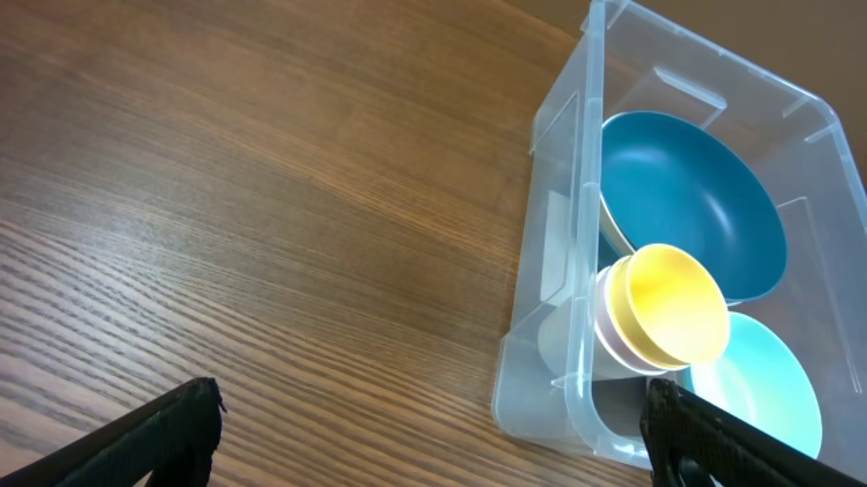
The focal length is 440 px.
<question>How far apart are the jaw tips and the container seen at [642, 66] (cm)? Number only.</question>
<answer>44.7</answer>
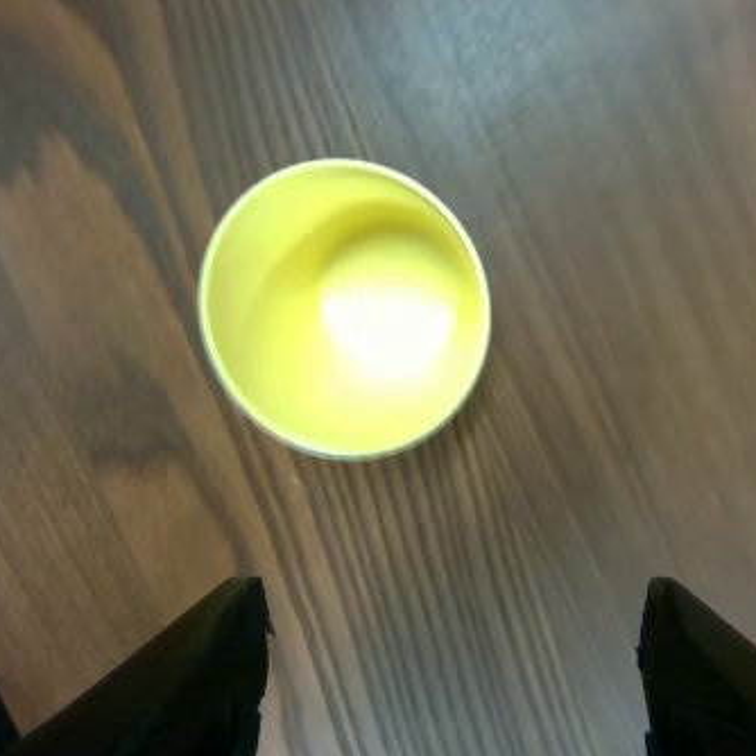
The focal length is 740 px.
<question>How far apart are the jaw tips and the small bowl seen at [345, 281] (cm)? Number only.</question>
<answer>19.5</answer>
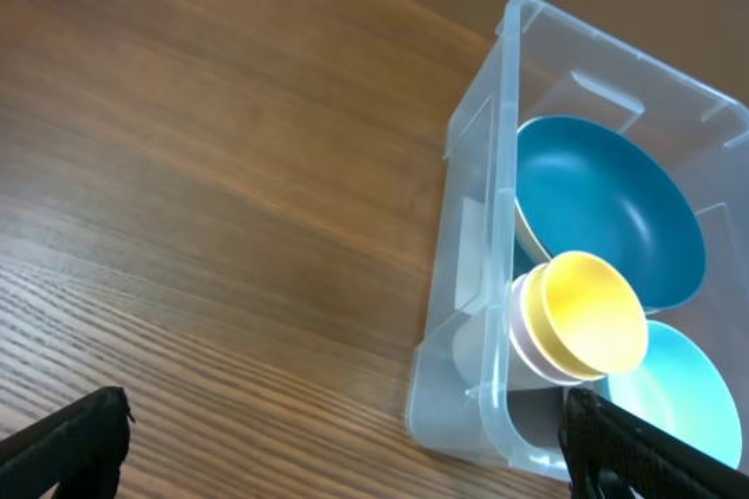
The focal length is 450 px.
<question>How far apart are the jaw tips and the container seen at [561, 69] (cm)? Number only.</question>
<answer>44.8</answer>
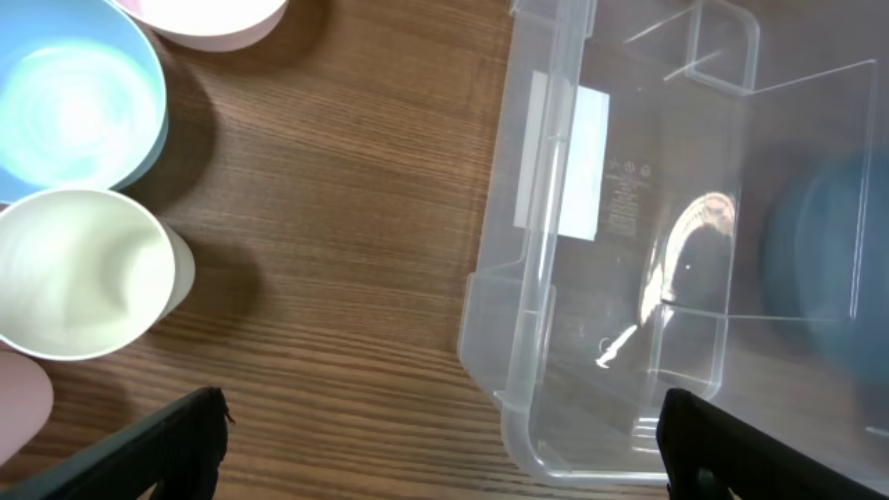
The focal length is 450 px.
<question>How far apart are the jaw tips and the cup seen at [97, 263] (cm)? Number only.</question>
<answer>26.6</answer>
